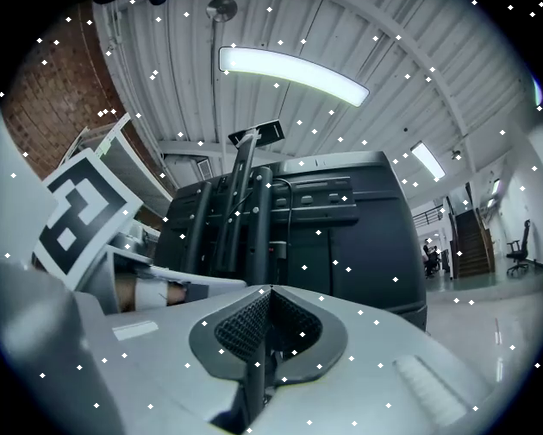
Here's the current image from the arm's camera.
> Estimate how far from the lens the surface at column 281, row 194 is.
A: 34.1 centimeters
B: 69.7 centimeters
A: 34.1 centimeters
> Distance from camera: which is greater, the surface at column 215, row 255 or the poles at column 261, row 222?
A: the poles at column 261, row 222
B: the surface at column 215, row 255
B: the surface at column 215, row 255
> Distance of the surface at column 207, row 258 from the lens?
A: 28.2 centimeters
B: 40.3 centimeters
B: 40.3 centimeters
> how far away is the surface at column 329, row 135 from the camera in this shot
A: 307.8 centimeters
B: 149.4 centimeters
B: 149.4 centimeters
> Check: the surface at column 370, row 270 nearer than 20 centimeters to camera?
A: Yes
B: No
B: No
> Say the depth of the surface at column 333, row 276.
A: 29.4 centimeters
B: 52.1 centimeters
A: 29.4 centimeters
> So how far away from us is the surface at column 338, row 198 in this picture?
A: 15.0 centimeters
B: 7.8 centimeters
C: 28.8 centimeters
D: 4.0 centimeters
C: 28.8 centimeters
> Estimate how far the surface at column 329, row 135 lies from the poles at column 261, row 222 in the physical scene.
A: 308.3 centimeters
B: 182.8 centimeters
B: 182.8 centimeters
